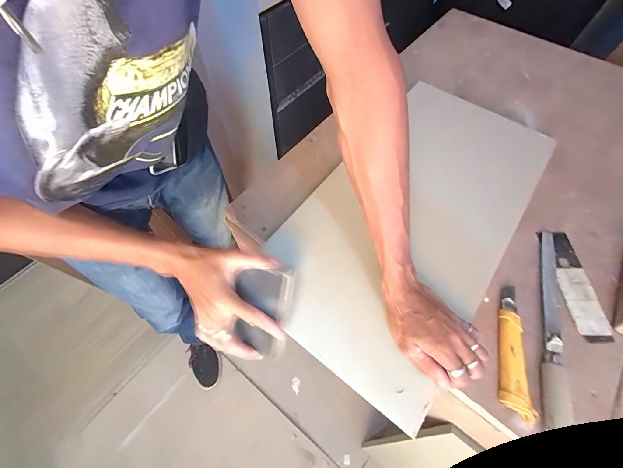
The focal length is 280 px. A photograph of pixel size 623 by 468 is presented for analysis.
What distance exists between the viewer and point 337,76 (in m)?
0.25

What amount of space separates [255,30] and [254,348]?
770mm

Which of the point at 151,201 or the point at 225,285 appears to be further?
the point at 151,201

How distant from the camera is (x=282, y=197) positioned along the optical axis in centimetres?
51.4

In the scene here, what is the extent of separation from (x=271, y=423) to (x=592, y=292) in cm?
101.5

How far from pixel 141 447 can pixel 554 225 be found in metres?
1.32

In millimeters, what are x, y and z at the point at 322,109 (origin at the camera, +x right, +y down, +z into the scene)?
(47, -517, 1155)

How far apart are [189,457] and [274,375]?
35.4cm

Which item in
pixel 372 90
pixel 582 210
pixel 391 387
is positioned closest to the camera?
pixel 372 90

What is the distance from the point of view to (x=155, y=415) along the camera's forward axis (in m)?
0.97

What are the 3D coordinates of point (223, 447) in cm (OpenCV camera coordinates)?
(-29.7, 72.3, 93.9)

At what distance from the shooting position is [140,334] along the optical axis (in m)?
1.11

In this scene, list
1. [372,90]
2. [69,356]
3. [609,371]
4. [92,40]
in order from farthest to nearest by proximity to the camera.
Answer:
[69,356] → [609,371] → [372,90] → [92,40]

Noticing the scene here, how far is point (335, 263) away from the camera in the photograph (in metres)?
0.42

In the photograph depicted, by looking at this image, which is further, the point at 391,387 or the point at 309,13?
the point at 391,387

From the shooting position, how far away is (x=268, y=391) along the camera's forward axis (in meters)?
1.02

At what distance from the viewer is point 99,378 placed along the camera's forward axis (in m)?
1.01

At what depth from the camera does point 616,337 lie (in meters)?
0.40

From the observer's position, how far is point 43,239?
0.30 metres

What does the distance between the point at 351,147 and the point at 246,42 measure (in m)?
0.64

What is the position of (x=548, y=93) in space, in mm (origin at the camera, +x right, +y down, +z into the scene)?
(629, -372, 735)

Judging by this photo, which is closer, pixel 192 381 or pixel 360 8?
pixel 360 8

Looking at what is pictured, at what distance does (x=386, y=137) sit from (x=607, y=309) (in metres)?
0.46
